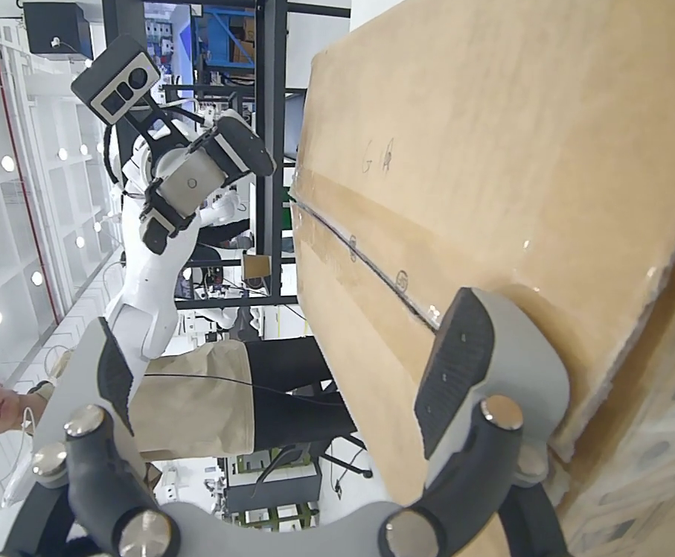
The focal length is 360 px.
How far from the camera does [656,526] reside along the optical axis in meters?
0.126

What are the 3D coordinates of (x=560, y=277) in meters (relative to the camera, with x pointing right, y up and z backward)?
(0.053, -0.001, -0.090)

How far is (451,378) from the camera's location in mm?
89

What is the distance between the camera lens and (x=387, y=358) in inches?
7.27

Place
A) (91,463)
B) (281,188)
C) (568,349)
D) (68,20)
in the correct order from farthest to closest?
(68,20) > (281,188) > (568,349) > (91,463)

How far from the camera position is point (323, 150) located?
264mm

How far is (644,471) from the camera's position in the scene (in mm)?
95

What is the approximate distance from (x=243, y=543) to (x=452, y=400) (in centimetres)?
5.3

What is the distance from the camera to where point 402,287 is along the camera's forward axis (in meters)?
0.164

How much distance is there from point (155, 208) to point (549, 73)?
11.88 inches

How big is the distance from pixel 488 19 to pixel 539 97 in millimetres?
35

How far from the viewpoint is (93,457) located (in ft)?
0.211

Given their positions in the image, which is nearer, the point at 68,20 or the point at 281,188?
the point at 281,188

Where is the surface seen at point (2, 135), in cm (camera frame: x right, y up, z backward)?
(-405.8, 172.5, -378.7)

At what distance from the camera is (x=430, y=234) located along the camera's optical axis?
5.57 inches

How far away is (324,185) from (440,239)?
0.483 ft

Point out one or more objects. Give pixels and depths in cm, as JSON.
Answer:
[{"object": "box", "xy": [501, 107], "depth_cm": 10.5}]

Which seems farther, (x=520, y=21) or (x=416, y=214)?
(x=416, y=214)
